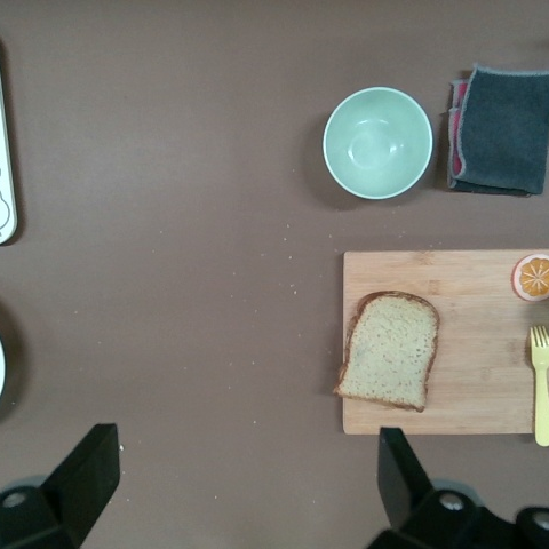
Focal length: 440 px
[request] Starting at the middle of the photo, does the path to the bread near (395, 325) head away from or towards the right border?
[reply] towards
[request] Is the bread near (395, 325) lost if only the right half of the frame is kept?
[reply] no
